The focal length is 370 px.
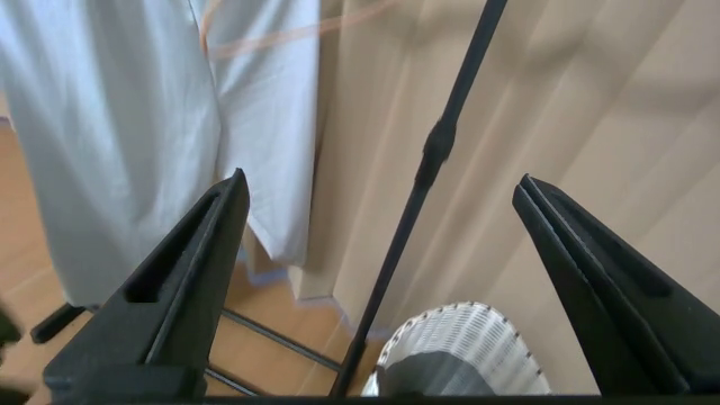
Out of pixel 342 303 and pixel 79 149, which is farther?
pixel 342 303

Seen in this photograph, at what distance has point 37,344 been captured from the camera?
2.847ft

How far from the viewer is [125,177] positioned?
1.985ft

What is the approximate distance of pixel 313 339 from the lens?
3.306 feet

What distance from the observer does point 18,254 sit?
1008 millimetres

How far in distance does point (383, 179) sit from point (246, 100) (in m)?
0.327

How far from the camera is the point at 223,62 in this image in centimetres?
59.8

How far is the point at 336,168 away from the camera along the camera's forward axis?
2.770 feet

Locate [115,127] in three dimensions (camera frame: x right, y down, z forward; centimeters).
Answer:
(-37.8, -12.0, 55.3)

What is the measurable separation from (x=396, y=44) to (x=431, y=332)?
21.01 inches

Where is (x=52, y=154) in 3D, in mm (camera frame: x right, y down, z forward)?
(-441, -73, 512)

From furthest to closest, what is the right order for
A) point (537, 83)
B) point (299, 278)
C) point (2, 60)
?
point (299, 278), point (537, 83), point (2, 60)

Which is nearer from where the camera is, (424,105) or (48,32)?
(48,32)

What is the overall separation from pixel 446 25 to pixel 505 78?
132 mm

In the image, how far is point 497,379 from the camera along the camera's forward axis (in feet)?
2.234

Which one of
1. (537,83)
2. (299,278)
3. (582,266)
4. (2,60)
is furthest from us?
(299,278)

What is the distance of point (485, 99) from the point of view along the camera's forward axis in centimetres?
63.5

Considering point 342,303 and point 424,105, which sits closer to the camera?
point 424,105

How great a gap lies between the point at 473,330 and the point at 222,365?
2.042 ft

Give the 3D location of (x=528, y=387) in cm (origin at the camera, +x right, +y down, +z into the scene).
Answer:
(28.4, 30.6, 60.5)

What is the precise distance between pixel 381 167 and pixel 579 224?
66.0cm

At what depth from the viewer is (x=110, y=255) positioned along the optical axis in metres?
0.691

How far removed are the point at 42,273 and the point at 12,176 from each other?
46.1cm
